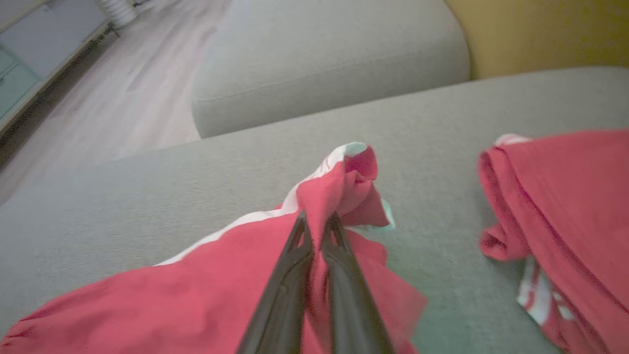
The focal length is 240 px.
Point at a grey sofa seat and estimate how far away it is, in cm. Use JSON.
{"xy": [308, 57], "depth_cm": 43.4}
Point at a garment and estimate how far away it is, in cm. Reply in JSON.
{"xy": [121, 306], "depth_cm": 17.7}
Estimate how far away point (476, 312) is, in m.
0.147
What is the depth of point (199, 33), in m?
1.705
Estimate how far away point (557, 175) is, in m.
0.141
